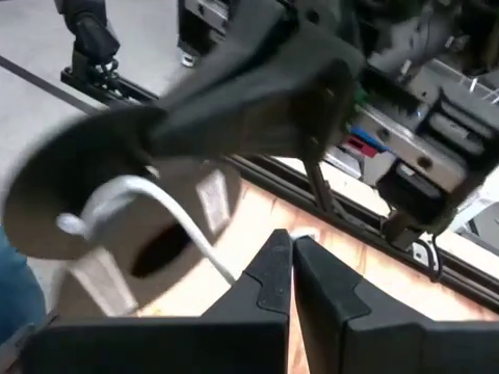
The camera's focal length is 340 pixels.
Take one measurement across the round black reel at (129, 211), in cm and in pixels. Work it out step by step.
Physical size ≈ 6.5 cm
Edges: (43, 144), (196, 264)
Apparent size = √((196 - 43)² + (264 - 144)²) = 194 px
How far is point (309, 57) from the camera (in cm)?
12.6
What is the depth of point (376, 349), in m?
0.049
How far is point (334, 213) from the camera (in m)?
0.569
